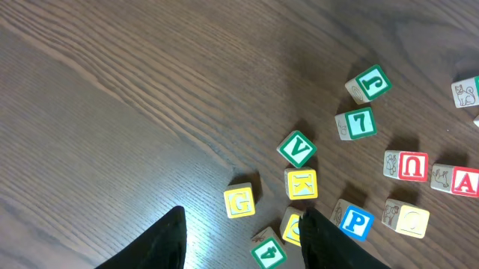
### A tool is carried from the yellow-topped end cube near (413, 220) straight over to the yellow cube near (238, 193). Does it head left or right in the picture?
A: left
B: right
A

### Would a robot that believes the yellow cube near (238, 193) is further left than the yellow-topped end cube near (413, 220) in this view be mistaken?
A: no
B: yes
A

